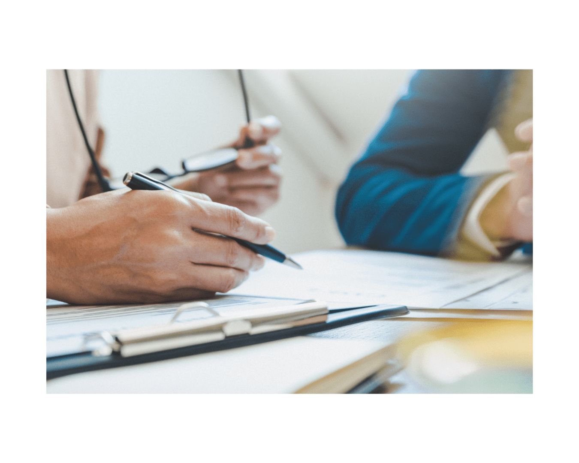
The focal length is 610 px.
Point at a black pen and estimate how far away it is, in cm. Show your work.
Position in the image: (155, 184)
Edges: (126, 173), (300, 267)
Apparent span = √((300 - 126)² + (267 - 173)²) = 198 px
True span ≈ 13.0 cm
Distance = focal length × true span / apparent span = 610 × 13.0 / 198 = 40.1 cm
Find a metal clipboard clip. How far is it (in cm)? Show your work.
Position in the image: (208, 329)
Edges: (92, 351), (327, 309)
Apparent span = √((327 - 92)² + (351 - 309)²) = 239 px
True span ≈ 11.5 cm
Distance = focal length × true span / apparent span = 610 × 11.5 / 239 = 29.4 cm
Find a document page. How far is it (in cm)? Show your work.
Position in the image: (379, 277)
Edges: (233, 291), (529, 270)
Apparent span = √((529 - 233)² + (291 - 270)²) = 297 px
True span ≈ 24.1 cm
Distance = focal length × true span / apparent span = 610 × 24.1 / 297 = 49.5 cm
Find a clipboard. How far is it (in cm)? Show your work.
Position in the image: (211, 335)
Edges: (46, 362), (405, 307)
Apparent span = √((405 - 46)² + (362 - 307)²) = 363 px
True span ≈ 17.6 cm
Distance = focal length × true span / apparent span = 610 × 17.6 / 363 = 29.6 cm
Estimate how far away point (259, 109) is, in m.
0.63
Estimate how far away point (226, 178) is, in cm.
58.8
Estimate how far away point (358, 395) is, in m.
0.29
